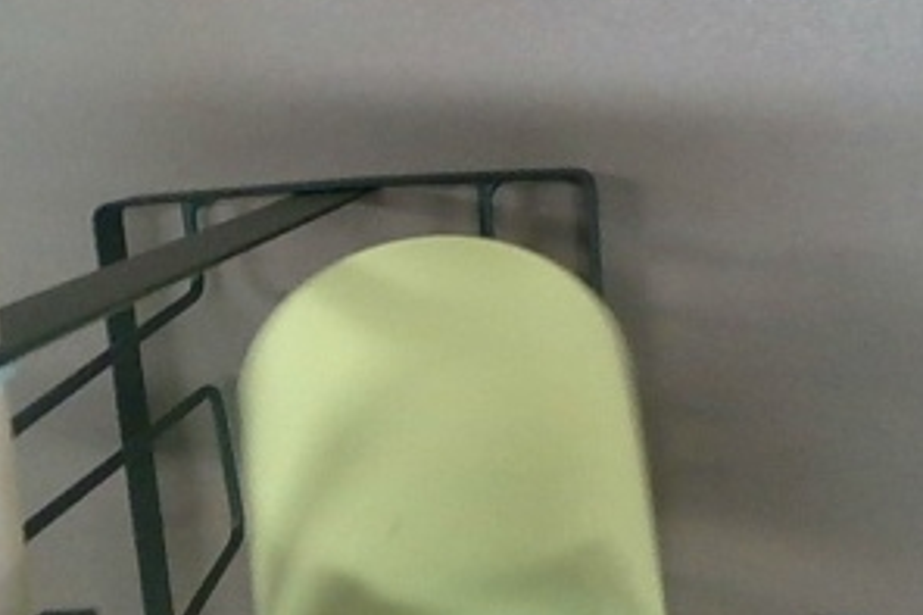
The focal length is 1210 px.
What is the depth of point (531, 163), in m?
0.306
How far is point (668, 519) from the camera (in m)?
0.314
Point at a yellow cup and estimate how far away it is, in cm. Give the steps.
Pixel: (453, 538)
Opposite edges: (258, 577), (654, 528)
Apparent size = √((654 − 258)² + (577 − 528)²) = 399 px
Actual size ≈ 6.0 cm
Depth = focal length × actual size ÷ apparent size = 1210 × 6.0 ÷ 399 = 18.2 cm
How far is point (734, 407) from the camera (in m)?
0.307
